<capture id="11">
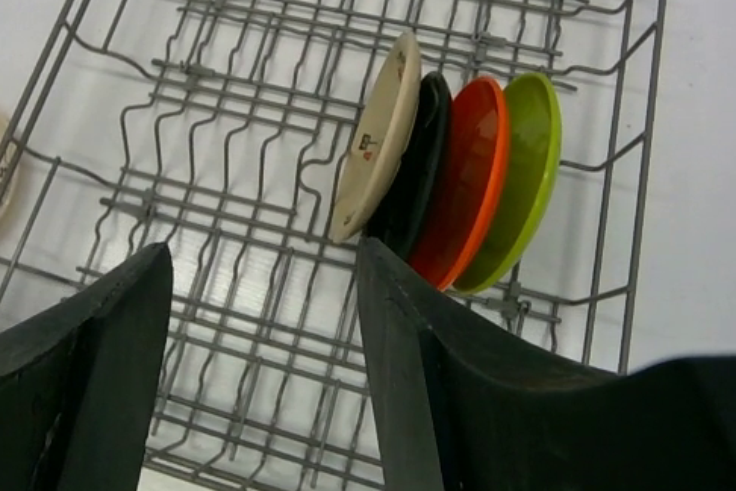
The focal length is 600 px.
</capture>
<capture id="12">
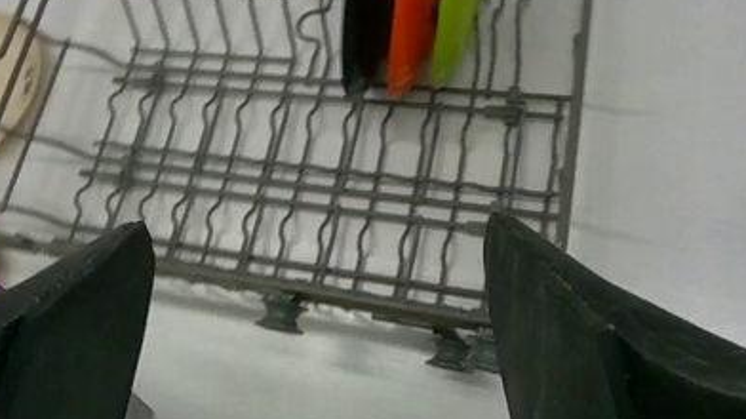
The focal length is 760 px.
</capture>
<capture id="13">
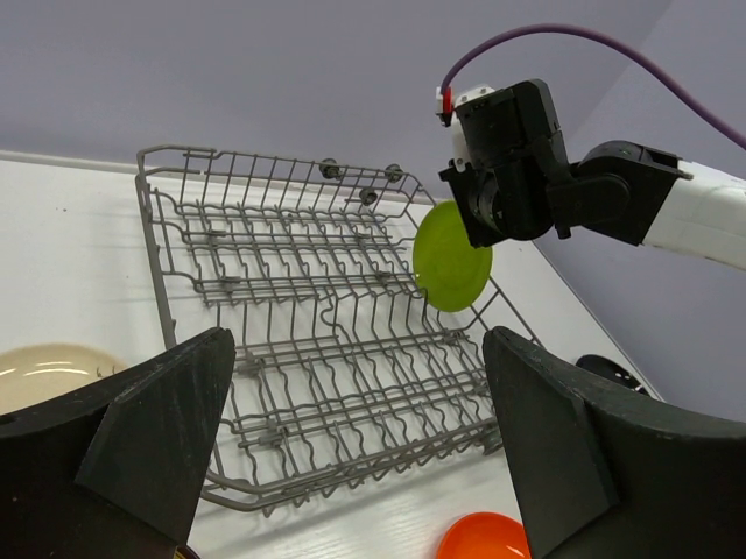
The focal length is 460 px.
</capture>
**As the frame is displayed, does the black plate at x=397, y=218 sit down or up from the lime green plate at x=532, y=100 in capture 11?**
down

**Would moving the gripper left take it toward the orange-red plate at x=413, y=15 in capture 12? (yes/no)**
No

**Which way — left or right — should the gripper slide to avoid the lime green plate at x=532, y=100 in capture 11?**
left

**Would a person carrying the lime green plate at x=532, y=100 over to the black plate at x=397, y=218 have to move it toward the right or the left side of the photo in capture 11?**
left

